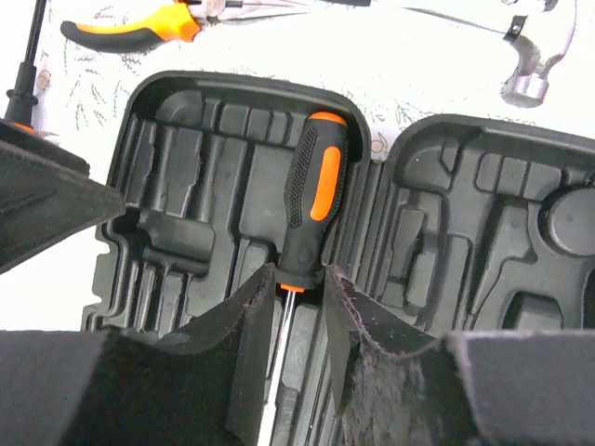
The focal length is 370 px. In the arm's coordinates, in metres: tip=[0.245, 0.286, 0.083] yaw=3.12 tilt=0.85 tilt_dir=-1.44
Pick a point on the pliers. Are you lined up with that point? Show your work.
Pliers: pixel (180, 20)
Going straight down, the gripper lands at: (315, 258)
Gap right in the picture ≈ -0.082 m
Gap up in the picture ≈ 0.139 m
Picture right, in the arm's axes = (cos(yaw), sin(yaw)) = (cos(3.12), sin(3.12)) = (-1.000, 0.022)
Picture up, in the arm's axes = (-sin(yaw), cos(yaw)) = (-0.022, -1.000)
Move = gap right × picture right + gap up × picture up = -0.082 × (-1.000, 0.022) + 0.139 × (-0.022, -1.000) = (0.079, -0.141) m
New position = tip + move = (0.245, 0.286) + (0.079, -0.141) = (0.324, 0.145) m
Distance to move = √(0.079² + (-0.141)²) = 0.162 m
Lined up (within 0.02 m)? 0.162 ≥ 0.02, so no
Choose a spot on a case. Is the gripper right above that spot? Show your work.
Case: pixel (466, 232)
Going straight down, the gripper lands at: (315, 258)
Gap right in the picture ≈ 0.081 m
Gap up in the picture ≈ 0.014 m
Picture right, in the arm's axes = (cos(yaw), sin(yaw)) = (cos(3.12), sin(3.12)) = (-1.000, 0.022)
Picture up, in the arm's axes = (-sin(yaw), cos(yaw)) = (-0.022, -1.000)
Move = gap right × picture right + gap up × picture up = 0.081 × (-1.000, 0.022) + 0.014 × (-0.022, -1.000) = (-0.081, -0.012) m
New position = tip + move = (0.245, 0.286) + (-0.081, -0.012) = (0.164, 0.274) m
Distance to move = √((-0.081)² + (-0.012)²) = 0.082 m
Lined up (within 0.02 m)? 0.082 ≥ 0.02, so no
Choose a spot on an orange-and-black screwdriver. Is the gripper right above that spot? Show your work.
Orange-and-black screwdriver: pixel (319, 163)
Going straight down, the gripper lands at: (315, 258)
Gap right in the picture ≈ 0.003 m
Gap up in the picture ≈ 0.050 m
Picture right, in the arm's axes = (cos(yaw), sin(yaw)) = (cos(3.12), sin(3.12)) = (-1.000, 0.022)
Picture up, in the arm's axes = (-sin(yaw), cos(yaw)) = (-0.022, -1.000)
Move = gap right × picture right + gap up × picture up = 0.003 × (-1.000, 0.022) + 0.050 × (-0.022, -1.000) = (-0.004, -0.050) m
New position = tip + move = (0.245, 0.286) + (-0.004, -0.050) = (0.241, 0.236) m
Distance to move = √((-0.004)² + (-0.050)²) = 0.050 m
Lined up (within 0.02 m)? 0.050 ≥ 0.02, so no
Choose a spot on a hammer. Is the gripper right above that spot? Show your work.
Hammer: pixel (542, 34)
Going straight down, the gripper lands at: (315, 258)
Gap right in the picture ≈ 0.117 m
Gap up in the picture ≈ 0.117 m
Picture right, in the arm's axes = (cos(yaw), sin(yaw)) = (cos(3.12), sin(3.12)) = (-1.000, 0.022)
Picture up, in the arm's axes = (-sin(yaw), cos(yaw)) = (-0.022, -1.000)
Move = gap right × picture right + gap up × picture up = 0.117 × (-1.000, 0.022) + 0.117 × (-0.022, -1.000) = (-0.120, -0.114) m
New position = tip + move = (0.245, 0.286) + (-0.120, -0.114) = (0.125, 0.172) m
Distance to move = √((-0.120)² + (-0.114)²) = 0.166 m
Lined up (within 0.02 m)? 0.166 ≥ 0.02, so no
